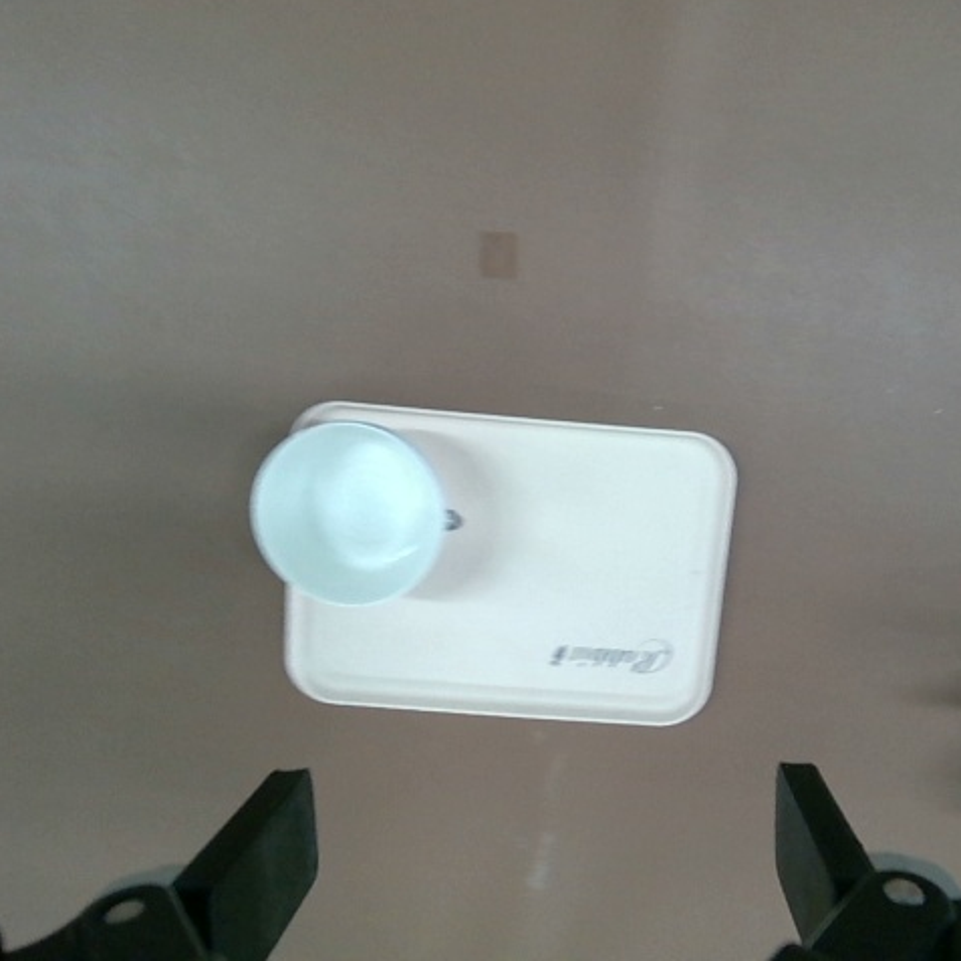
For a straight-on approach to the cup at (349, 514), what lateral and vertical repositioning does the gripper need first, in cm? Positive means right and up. -16, 1
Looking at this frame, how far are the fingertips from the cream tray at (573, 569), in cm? 40
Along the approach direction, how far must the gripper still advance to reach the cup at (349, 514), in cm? 37
